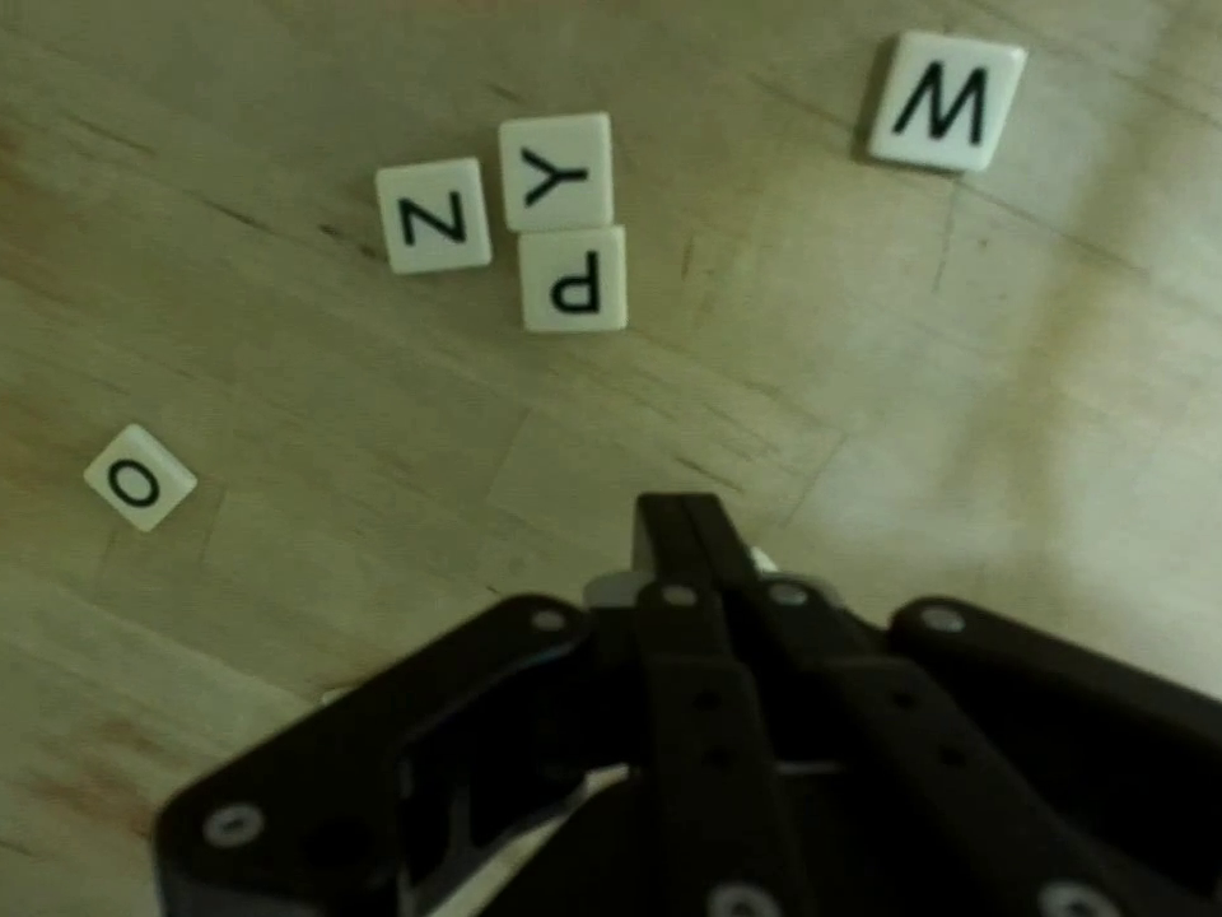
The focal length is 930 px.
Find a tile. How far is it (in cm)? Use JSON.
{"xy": [551, 148], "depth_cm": 15.8}
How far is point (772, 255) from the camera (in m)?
0.165
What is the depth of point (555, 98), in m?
0.159
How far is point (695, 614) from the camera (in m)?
0.123
